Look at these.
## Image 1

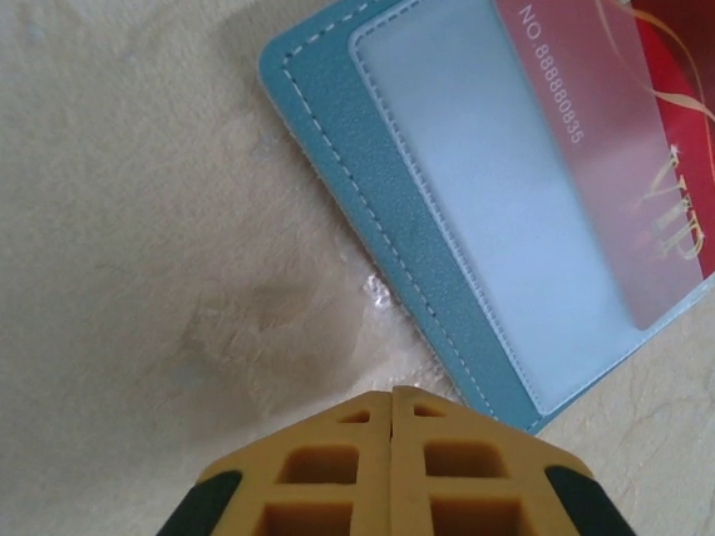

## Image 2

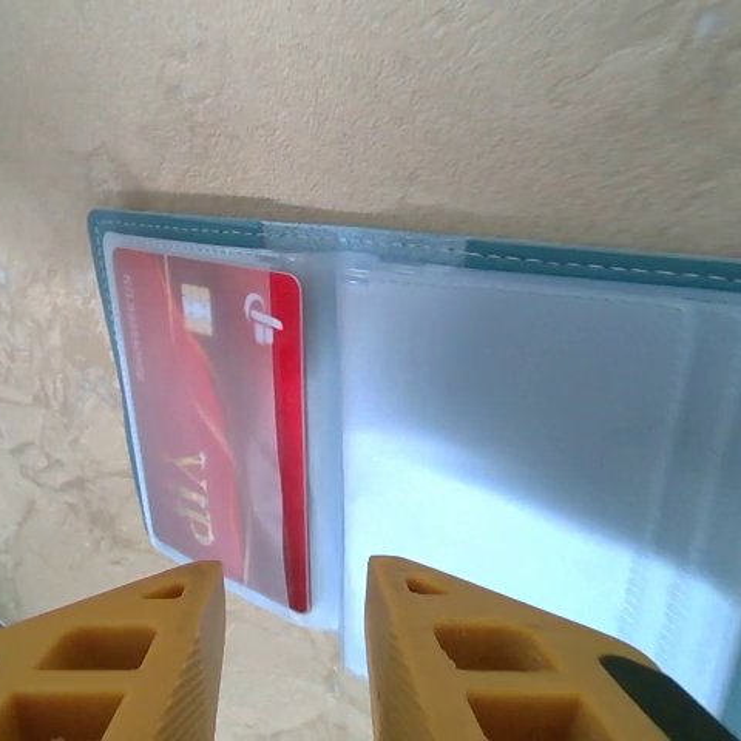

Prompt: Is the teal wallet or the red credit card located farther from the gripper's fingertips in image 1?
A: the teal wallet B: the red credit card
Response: B: the red credit card

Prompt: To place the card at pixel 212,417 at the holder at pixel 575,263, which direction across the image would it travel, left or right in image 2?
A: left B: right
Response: B: right

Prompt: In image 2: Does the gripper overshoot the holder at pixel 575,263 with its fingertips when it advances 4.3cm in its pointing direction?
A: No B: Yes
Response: B: Yes

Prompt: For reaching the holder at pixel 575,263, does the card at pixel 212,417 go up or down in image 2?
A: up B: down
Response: A: up

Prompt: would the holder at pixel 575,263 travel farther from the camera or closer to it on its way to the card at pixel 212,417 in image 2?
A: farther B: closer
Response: A: farther

